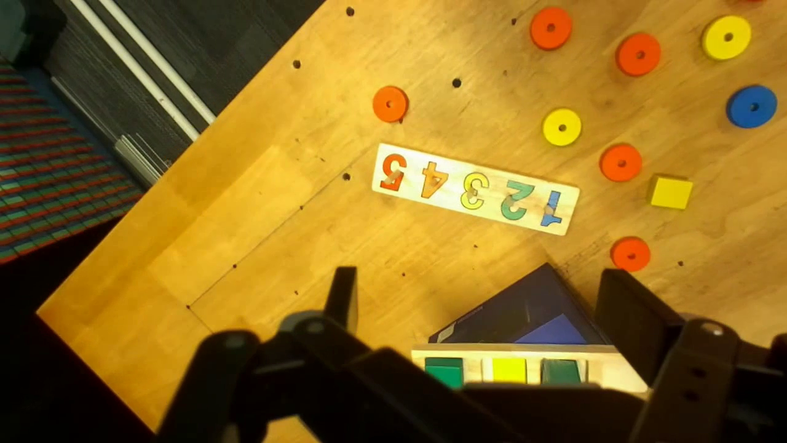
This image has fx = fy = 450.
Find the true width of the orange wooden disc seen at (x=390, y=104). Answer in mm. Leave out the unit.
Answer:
38
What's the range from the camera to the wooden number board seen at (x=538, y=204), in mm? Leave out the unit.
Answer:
473
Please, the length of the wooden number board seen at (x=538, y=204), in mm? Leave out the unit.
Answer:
216
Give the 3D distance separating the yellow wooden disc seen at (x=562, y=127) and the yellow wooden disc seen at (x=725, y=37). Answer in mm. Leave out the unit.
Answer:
156
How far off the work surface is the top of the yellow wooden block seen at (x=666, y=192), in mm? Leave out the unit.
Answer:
16
